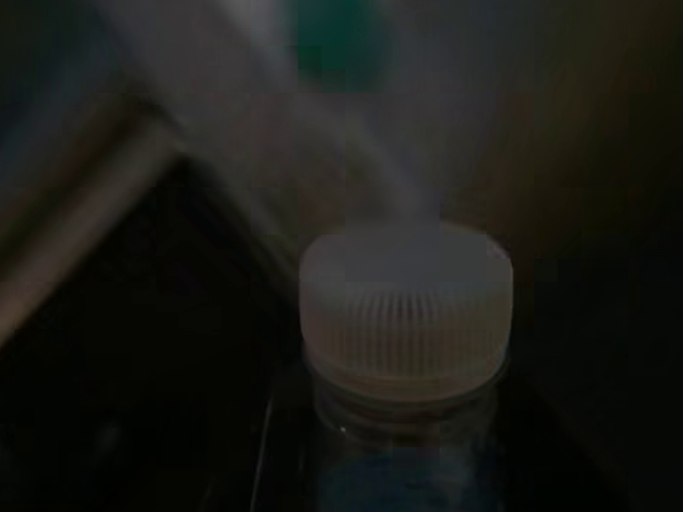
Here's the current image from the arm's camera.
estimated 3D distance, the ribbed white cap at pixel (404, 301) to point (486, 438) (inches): 0.9
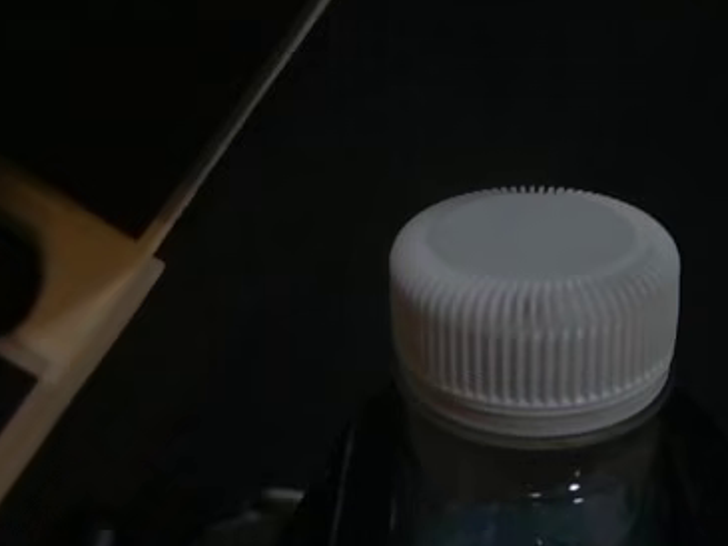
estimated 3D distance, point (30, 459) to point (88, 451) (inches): 1.5
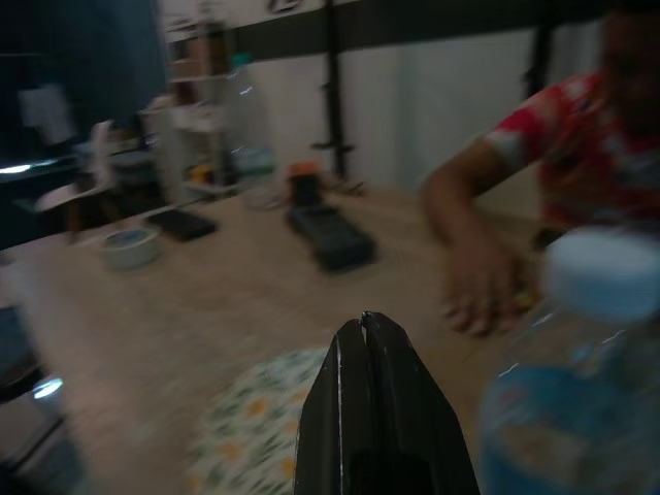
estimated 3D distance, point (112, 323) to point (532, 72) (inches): 39.9
